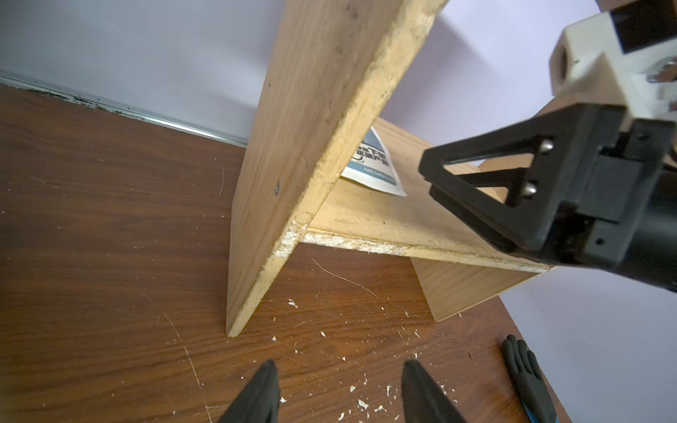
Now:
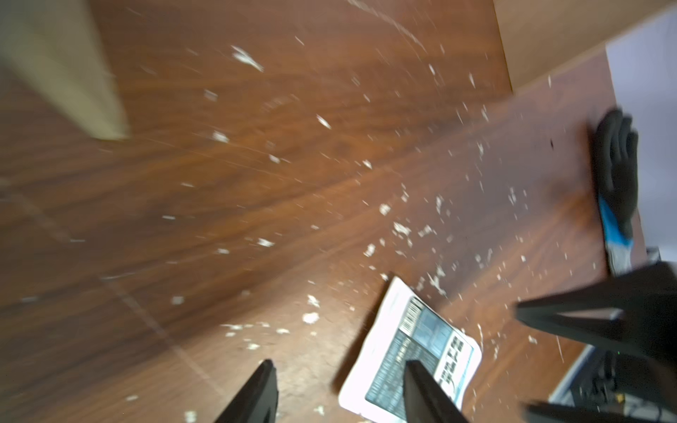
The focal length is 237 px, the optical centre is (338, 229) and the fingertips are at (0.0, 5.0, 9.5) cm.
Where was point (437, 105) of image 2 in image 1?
[386, 327]
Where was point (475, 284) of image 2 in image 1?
out of view
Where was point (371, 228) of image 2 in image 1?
[343, 400]
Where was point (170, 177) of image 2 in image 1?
[248, 356]
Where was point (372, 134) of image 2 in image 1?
[348, 341]
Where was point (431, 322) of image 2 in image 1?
out of view
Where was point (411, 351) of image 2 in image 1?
out of view
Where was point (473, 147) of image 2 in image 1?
[410, 353]
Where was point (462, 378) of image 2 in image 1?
out of view
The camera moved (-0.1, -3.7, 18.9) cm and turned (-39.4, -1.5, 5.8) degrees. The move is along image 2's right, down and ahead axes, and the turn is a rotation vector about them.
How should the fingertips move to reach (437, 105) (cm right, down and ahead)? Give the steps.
Match in image 1: (386, 327)
Lens distortion: small, but non-square pixels can throw off triangulation
Estimated depth ≈ 22.8 cm
Right of the camera ≈ 9.5 cm
Down from the camera ≈ -11.2 cm
Offset = (right, down, depth) − fingertips = (9.5, -11.2, 22.8) − (0.0, 5.0, 9.5) = (9.5, -16.2, 13.3) cm
Is that point where the fingertips would close? no
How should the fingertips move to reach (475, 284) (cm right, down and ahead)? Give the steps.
Match in image 1: out of view, so can't triangulate
Estimated depth ≈ 23.8 cm
Right of the camera ≈ 13.6 cm
Down from the camera ≈ 5.2 cm
Offset = (right, down, depth) − fingertips = (13.6, 5.2, 23.8) − (0.0, 5.0, 9.5) = (13.6, 0.2, 14.3) cm
Is that point where the fingertips would close? no
